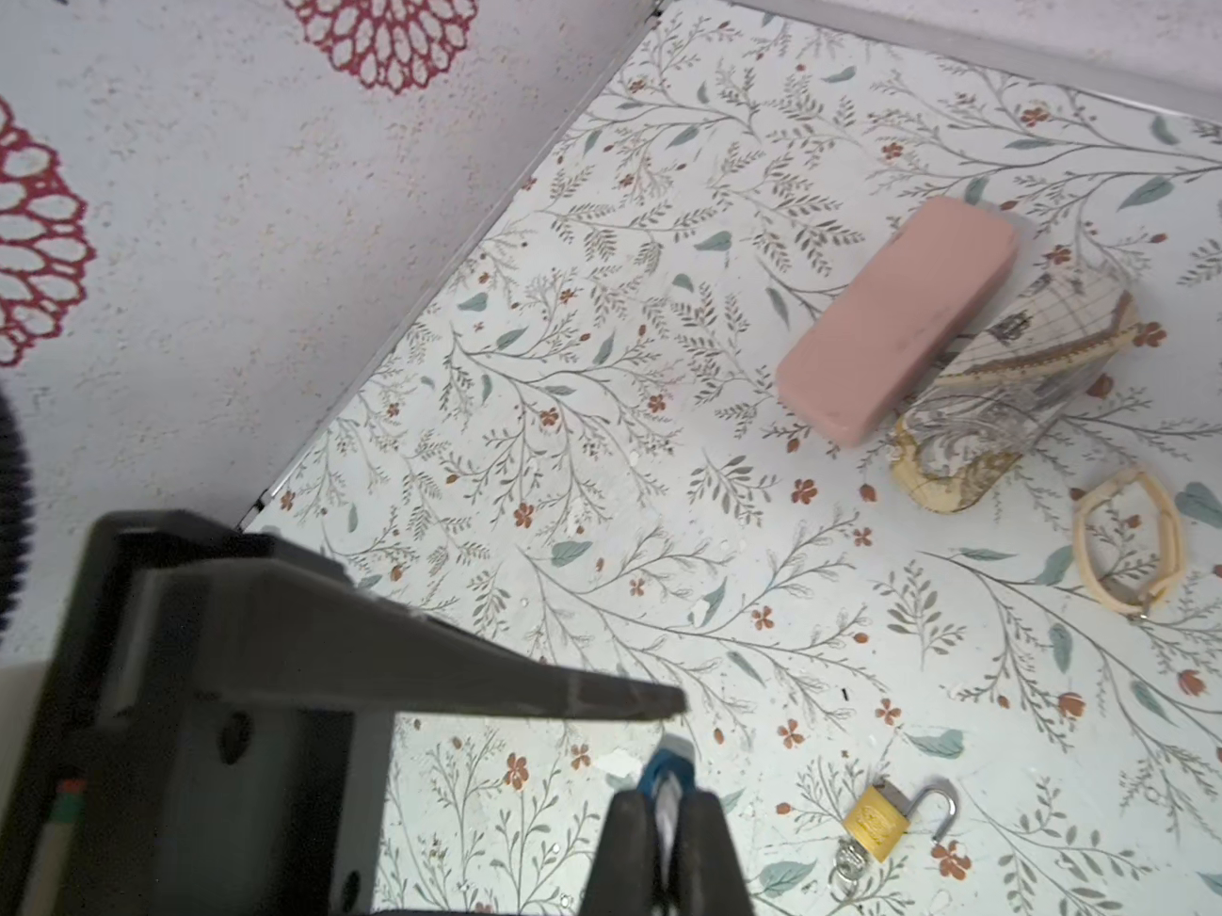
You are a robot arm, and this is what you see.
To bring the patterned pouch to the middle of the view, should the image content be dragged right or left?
left
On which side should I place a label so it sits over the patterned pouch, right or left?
right
